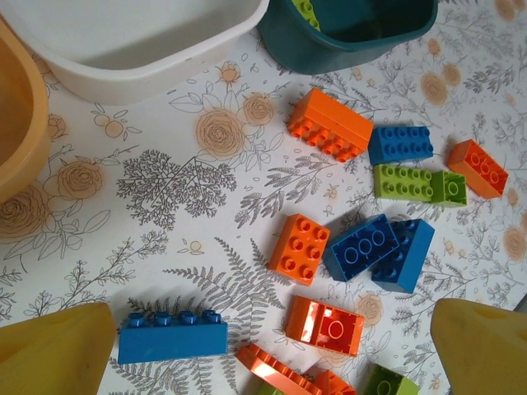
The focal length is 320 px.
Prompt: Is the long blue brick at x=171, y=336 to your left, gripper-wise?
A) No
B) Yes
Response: B

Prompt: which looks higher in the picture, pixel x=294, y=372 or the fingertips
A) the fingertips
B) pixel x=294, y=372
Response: A

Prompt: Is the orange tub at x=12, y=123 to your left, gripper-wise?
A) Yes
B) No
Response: A

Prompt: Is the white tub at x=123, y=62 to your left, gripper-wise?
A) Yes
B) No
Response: A

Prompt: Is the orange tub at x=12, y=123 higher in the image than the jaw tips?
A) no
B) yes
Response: B

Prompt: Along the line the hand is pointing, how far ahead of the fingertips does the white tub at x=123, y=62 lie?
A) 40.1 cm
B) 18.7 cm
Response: B

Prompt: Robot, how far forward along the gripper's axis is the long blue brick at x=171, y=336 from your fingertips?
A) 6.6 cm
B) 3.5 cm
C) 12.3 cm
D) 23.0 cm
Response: A

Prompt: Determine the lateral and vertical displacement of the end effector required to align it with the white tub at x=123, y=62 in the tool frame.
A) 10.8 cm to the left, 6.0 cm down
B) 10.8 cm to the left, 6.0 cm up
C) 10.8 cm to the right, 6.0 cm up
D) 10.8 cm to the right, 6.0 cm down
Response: B

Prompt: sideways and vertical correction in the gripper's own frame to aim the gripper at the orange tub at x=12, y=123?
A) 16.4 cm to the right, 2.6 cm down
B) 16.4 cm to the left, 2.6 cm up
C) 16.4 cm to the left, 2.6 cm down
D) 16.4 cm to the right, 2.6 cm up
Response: B

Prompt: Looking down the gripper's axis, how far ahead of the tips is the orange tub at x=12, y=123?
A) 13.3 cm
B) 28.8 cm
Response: A

